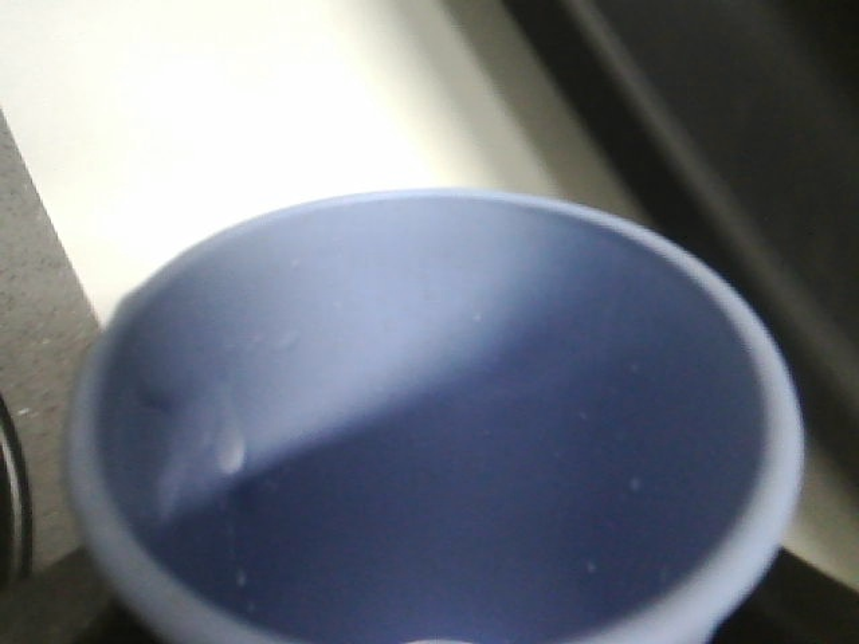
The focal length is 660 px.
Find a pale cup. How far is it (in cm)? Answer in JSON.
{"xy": [430, 430], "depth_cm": 12.7}
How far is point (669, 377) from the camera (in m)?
0.095
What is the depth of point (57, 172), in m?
0.410
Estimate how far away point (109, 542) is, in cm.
6.3
